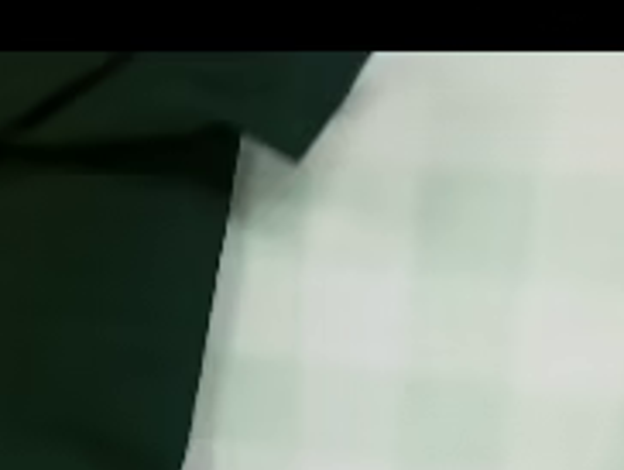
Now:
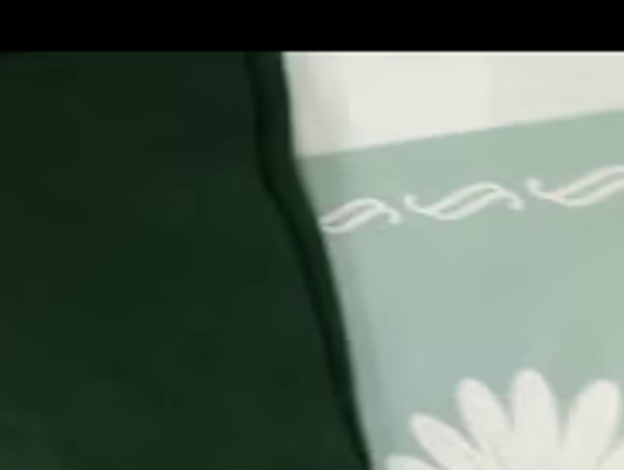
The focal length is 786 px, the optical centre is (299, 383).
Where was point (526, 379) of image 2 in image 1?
out of view
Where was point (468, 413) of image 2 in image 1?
out of view
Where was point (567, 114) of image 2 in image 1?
out of view
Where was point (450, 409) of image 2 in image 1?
out of view
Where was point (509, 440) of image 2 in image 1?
out of view
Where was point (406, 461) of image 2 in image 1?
out of view
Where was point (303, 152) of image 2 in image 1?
out of view
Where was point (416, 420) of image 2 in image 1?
out of view
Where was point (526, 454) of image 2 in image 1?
out of view
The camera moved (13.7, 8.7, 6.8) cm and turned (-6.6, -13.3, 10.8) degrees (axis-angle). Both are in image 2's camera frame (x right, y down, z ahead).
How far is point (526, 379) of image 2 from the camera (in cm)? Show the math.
Match in image 1: out of view, so can't triangulate
Depth by eye ≈ 25.1 cm
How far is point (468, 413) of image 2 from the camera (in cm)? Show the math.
Match in image 1: out of view, so can't triangulate
Depth by eye ≈ 26.5 cm
